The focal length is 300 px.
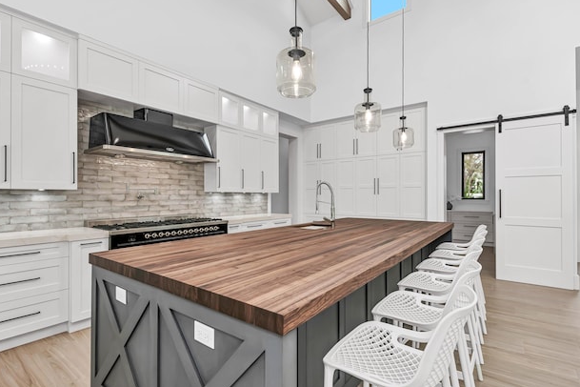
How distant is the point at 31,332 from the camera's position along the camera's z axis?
2508 mm

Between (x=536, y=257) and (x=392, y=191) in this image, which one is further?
(x=392, y=191)

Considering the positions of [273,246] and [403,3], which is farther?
[403,3]

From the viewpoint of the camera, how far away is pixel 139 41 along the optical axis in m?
3.41

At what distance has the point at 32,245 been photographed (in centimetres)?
246

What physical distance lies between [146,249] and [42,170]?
1815mm

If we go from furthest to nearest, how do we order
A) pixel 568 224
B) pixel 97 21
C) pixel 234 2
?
1. pixel 234 2
2. pixel 568 224
3. pixel 97 21

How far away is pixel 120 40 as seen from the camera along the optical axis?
3218mm

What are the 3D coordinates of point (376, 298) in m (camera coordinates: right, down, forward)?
(0.63, 0.77, 2.19)

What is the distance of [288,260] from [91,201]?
9.38 feet

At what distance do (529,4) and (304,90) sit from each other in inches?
164

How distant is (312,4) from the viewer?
5.97m

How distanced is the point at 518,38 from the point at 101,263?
5.60 meters

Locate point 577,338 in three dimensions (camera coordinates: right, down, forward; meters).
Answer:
(2.45, 1.24, 2.55)

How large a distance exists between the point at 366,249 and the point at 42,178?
287 cm

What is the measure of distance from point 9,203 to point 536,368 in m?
4.48

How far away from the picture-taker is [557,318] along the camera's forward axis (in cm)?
297

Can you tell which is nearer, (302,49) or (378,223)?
(302,49)

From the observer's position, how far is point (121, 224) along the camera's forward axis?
3315 mm

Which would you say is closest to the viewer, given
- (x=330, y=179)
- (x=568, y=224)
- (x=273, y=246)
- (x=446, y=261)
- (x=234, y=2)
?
(x=273, y=246)

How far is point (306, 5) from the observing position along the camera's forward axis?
19.9 ft

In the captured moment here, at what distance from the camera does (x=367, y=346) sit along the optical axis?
1172 millimetres

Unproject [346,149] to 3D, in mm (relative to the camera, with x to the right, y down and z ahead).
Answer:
(1122, -881, 5976)
